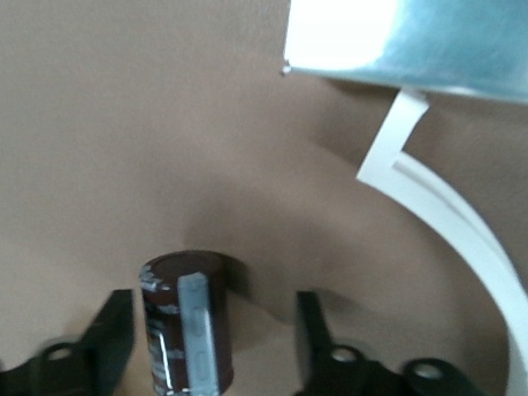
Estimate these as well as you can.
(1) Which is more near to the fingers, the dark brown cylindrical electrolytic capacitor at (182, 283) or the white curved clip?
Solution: dark brown cylindrical electrolytic capacitor
